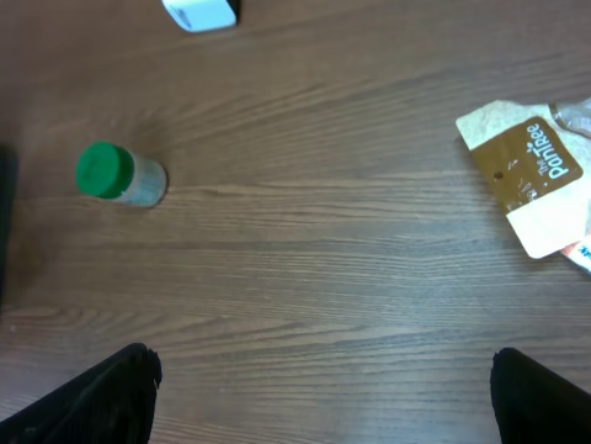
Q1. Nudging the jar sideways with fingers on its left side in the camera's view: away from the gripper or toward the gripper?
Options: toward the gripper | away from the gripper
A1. toward the gripper

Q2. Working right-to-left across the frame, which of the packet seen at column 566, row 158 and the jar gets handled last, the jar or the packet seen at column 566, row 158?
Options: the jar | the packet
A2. the jar

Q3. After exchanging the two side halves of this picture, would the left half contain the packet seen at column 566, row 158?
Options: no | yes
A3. yes

